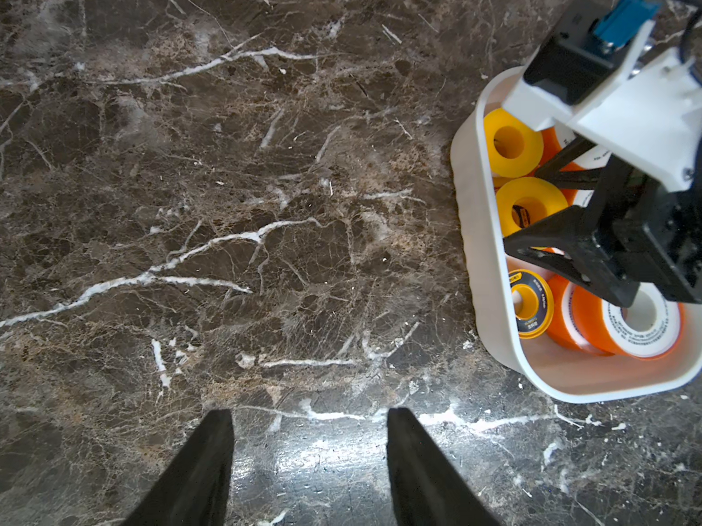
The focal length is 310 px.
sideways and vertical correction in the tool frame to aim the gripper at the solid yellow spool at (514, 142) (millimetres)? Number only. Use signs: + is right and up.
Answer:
[184, 39]
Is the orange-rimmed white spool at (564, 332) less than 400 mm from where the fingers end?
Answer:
Yes.
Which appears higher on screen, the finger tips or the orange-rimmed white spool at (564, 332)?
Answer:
The orange-rimmed white spool at (564, 332).
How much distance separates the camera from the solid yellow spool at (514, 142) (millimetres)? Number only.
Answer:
277
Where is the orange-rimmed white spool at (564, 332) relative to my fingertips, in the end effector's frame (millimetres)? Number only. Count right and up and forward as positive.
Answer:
[224, -98, 148]
